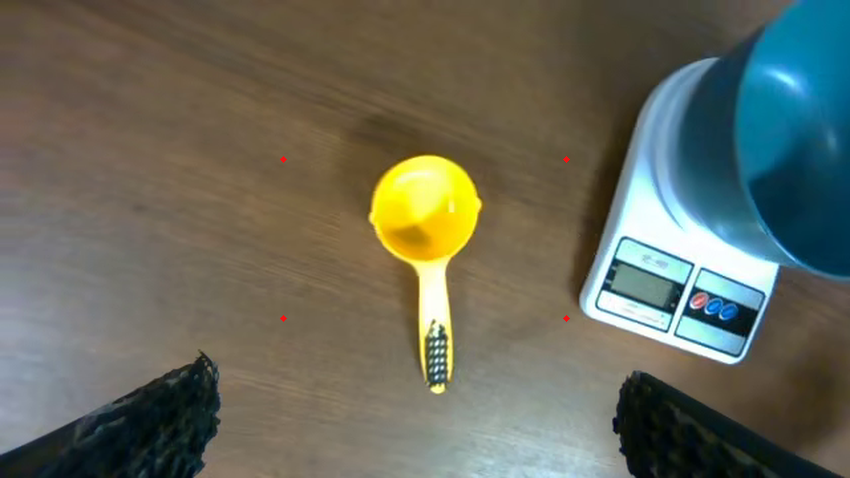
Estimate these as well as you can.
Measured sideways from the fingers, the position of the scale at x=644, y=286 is 16.0cm to the right.
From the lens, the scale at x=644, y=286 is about 31.3cm away.
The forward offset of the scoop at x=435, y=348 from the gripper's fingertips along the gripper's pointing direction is 15.2cm.
